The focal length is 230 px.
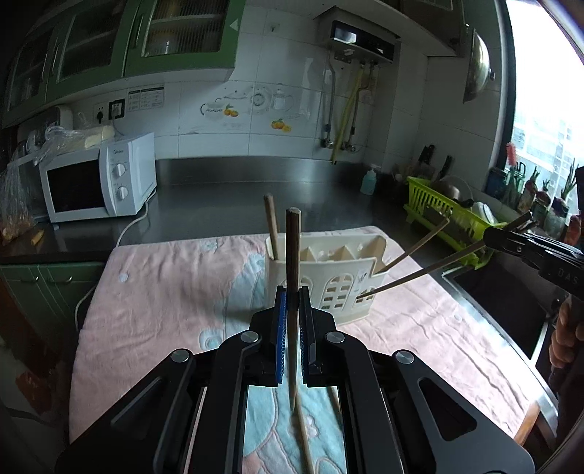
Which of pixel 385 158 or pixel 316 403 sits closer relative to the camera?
pixel 316 403

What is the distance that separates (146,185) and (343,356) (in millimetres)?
869

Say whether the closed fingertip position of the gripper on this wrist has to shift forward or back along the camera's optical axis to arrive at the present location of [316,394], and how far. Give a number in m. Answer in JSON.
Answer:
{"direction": "forward", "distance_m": 0.121}

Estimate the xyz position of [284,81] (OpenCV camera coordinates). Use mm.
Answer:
(-48, -716, 865)

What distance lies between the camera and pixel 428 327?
0.364 metres

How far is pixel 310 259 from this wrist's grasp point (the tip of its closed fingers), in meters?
0.207

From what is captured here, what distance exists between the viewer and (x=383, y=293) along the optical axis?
449mm

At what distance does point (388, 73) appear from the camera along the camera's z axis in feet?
2.899

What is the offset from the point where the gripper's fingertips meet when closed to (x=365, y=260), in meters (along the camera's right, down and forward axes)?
(0.097, 0.000, 0.166)

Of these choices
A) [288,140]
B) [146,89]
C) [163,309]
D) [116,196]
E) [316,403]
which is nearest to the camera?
[316,403]

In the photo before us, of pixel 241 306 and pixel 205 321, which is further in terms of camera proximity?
pixel 241 306

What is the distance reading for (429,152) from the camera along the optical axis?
1001 millimetres

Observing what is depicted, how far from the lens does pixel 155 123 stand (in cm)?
76.4

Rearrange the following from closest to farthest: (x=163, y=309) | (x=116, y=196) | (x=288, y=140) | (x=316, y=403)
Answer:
(x=316, y=403) < (x=163, y=309) < (x=116, y=196) < (x=288, y=140)

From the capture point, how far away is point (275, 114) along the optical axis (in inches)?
37.29

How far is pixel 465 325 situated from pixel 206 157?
3.635 feet

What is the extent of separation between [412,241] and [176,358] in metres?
0.803

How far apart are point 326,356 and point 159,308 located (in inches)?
14.54

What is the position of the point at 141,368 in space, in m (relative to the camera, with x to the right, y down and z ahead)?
(-0.221, 0.192, 0.227)

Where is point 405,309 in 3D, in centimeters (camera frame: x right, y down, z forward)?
(22.9, 15.3, 40.7)

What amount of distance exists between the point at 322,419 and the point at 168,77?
1004 millimetres

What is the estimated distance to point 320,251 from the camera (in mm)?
347

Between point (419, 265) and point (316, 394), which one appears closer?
point (316, 394)

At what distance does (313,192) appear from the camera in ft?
3.313

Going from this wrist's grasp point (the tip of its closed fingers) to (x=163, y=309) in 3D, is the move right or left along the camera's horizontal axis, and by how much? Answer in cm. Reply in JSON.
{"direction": "left", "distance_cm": 23.1}

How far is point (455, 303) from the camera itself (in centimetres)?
42.9

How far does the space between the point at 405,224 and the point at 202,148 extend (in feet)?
3.101
